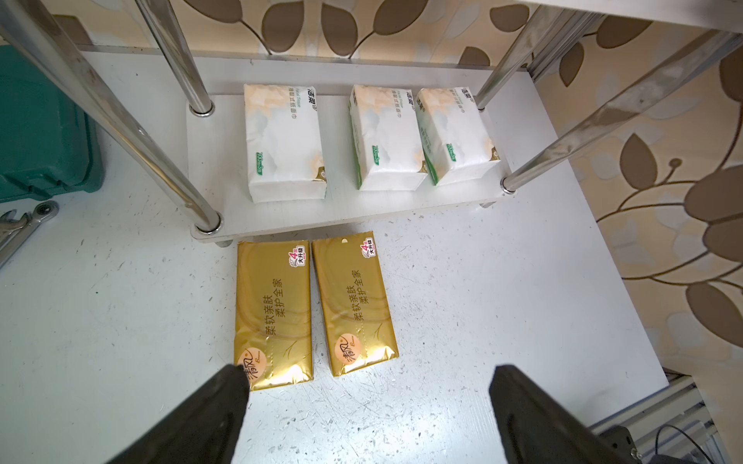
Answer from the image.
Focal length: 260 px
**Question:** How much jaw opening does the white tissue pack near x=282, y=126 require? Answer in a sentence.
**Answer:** A grasp on the white tissue pack near x=282, y=126 requires a jaw opening of about 8.3 centimeters.

